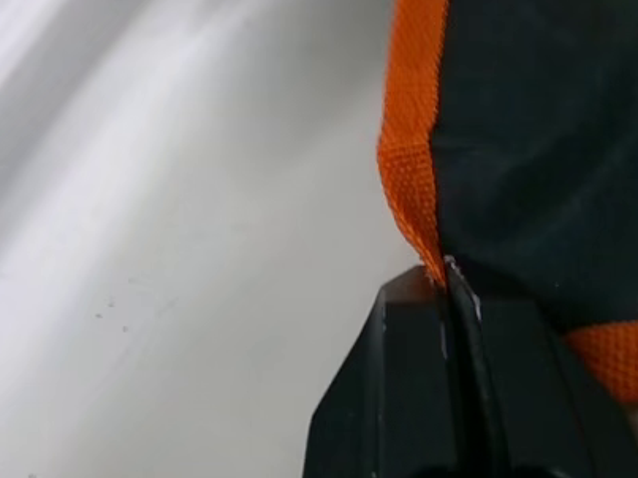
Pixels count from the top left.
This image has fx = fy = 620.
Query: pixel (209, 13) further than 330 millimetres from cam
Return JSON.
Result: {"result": false}
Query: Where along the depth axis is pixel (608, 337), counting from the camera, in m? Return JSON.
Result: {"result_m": 0.079}
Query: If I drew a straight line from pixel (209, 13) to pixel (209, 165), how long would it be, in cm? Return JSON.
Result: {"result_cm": 6.7}
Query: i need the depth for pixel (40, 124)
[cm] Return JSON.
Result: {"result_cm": 24.2}
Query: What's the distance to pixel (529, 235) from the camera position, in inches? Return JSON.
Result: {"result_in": 3.7}
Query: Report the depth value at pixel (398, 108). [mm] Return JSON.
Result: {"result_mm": 118}
